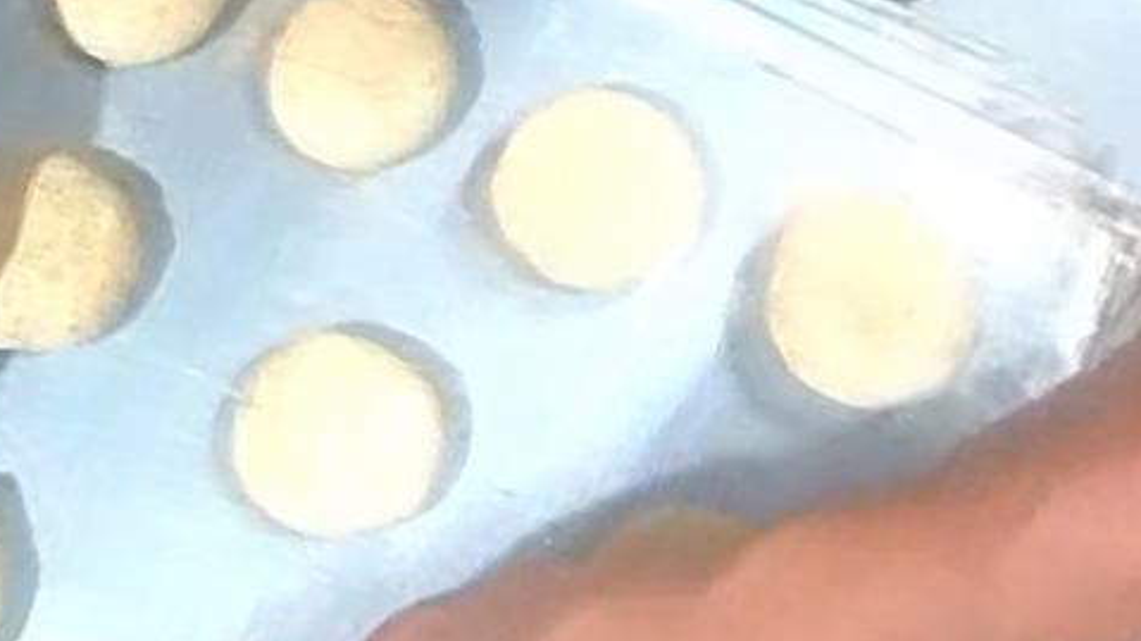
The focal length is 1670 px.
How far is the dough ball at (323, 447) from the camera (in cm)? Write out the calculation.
Edges: (225, 434), (447, 434)
Physical size ≈ 5.5 cm
Size in pixels = 447 − 225 = 222 px
Distance = focal length × physical size ÷ size in pixels = 1670 × 5.5 ÷ 222 = 41.4 cm
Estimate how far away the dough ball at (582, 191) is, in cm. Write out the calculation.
Edges: (483, 187), (706, 187)
Physical size ≈ 5.8 cm
Size in pixels = 706 − 483 = 223 px
Distance = focal length × physical size ÷ size in pixels = 1670 × 5.8 ÷ 223 = 43.4 cm
